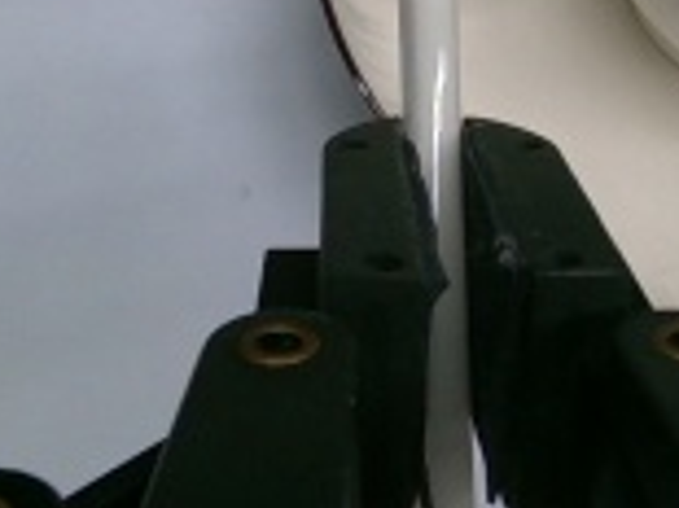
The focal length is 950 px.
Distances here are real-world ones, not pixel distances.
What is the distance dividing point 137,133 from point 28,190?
26mm

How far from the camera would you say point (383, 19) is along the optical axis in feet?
0.709

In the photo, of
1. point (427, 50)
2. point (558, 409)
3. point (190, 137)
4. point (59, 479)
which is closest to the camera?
point (558, 409)

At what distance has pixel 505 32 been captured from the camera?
0.742ft

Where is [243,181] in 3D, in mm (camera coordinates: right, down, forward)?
(-21, -16, 206)

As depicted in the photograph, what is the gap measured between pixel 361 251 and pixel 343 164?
1.8 cm

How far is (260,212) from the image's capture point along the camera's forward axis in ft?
0.669

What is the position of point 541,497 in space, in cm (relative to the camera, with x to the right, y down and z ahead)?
(1.8, 2.1, 8.5)

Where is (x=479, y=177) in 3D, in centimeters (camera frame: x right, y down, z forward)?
(1.4, -0.8, 9.6)

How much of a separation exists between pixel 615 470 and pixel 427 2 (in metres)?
0.053

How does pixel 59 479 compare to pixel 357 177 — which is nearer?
pixel 357 177

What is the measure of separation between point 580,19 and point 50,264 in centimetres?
13.9

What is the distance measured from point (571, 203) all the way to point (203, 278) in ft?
0.382

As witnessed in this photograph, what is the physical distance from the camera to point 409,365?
0.082 meters

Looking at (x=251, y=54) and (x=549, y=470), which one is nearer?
(x=549, y=470)

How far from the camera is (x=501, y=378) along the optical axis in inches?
3.37

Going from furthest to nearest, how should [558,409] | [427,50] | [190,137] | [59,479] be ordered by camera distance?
[190,137] > [59,479] > [427,50] > [558,409]

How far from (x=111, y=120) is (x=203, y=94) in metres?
0.021

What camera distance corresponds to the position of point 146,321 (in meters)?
0.190

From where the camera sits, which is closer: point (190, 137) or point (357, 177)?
point (357, 177)

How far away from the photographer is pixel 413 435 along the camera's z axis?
0.274 ft

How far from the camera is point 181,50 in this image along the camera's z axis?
215 millimetres

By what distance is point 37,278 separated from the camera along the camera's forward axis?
0.189m
